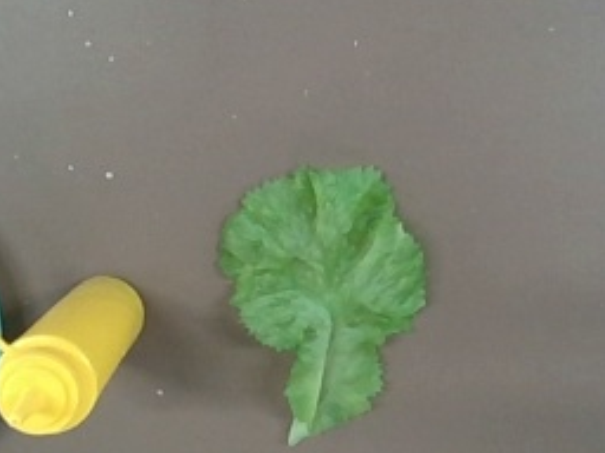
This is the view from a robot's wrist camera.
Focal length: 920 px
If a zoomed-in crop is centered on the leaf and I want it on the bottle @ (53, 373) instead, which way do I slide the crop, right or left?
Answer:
Left.
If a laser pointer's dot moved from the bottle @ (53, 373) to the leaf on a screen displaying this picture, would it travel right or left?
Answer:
Right.
